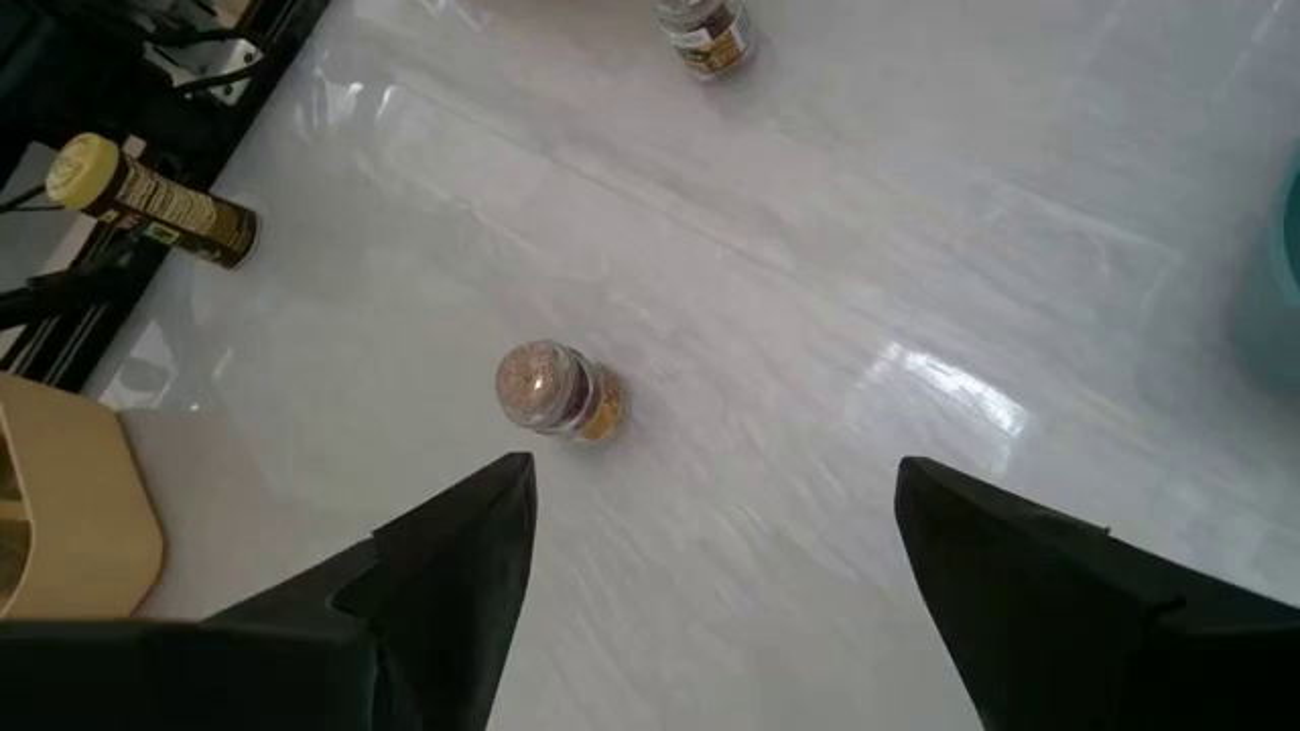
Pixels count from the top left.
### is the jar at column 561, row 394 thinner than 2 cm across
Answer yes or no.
no

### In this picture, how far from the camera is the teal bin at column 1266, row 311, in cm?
22.1 cm

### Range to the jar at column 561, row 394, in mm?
273 mm

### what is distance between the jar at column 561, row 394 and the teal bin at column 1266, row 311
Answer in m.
0.255 m

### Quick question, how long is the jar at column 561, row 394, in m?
0.064 m

